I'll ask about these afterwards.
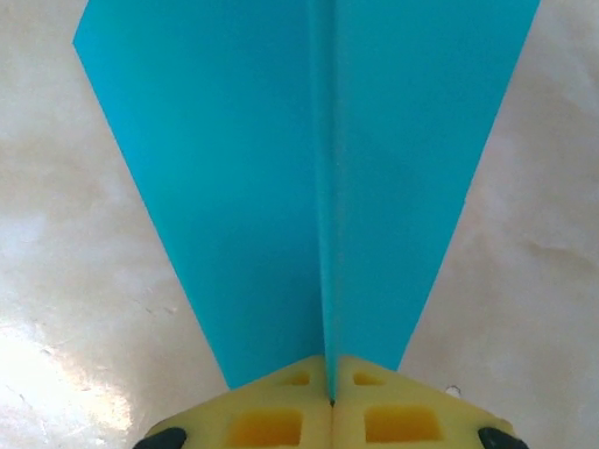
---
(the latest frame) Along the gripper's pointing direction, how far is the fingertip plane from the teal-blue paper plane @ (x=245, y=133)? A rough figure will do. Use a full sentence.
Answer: The axial distance from the jaws to the teal-blue paper plane @ (x=245, y=133) is 4 centimetres.
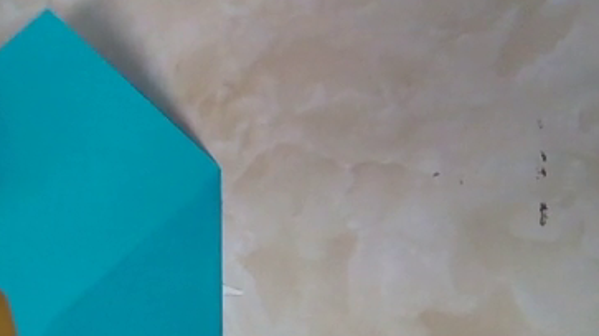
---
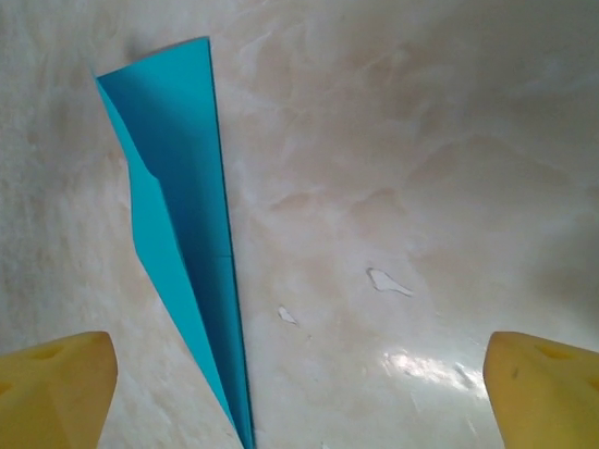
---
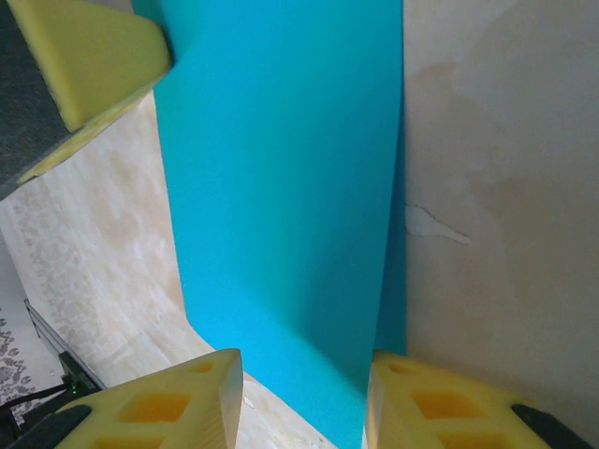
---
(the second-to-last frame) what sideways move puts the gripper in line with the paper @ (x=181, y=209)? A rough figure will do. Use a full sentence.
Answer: Relative to the jaws, the side-to-side position of the paper @ (x=181, y=209) is 6 centimetres left.
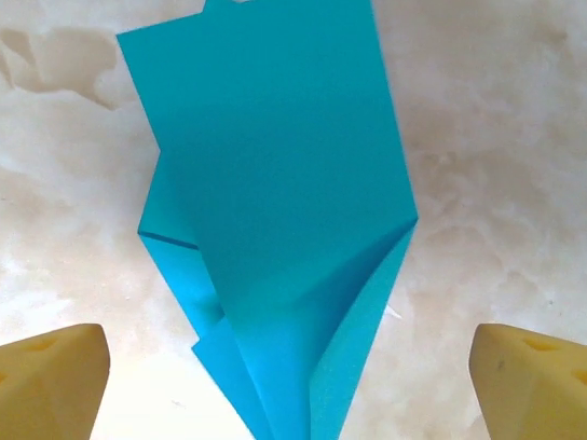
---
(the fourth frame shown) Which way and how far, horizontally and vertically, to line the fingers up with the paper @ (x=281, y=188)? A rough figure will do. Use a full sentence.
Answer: Aiming the tool tip at the paper @ (x=281, y=188) without moving forward requires 1 centimetre left and 4 centimetres up.
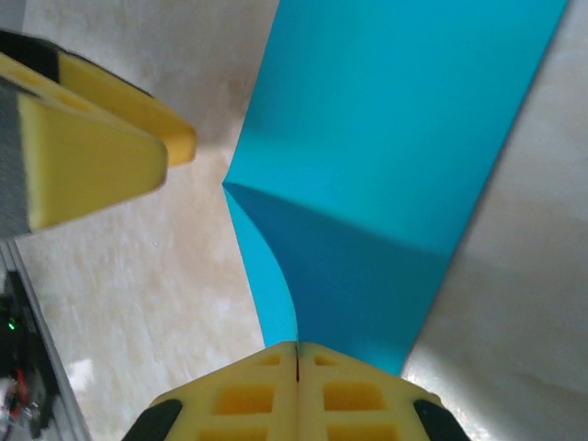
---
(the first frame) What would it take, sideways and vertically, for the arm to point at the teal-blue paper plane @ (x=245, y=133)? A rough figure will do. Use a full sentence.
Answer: The gripper is lined up with the teal-blue paper plane @ (x=245, y=133) once it moves 2 centimetres left and 4 centimetres up.
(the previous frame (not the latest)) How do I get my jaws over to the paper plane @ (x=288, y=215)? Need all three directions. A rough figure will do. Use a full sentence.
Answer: The TCP reaches the paper plane @ (x=288, y=215) after a tool-frame translation of 0 centimetres left, 0 centimetres up and 5 centimetres forward.
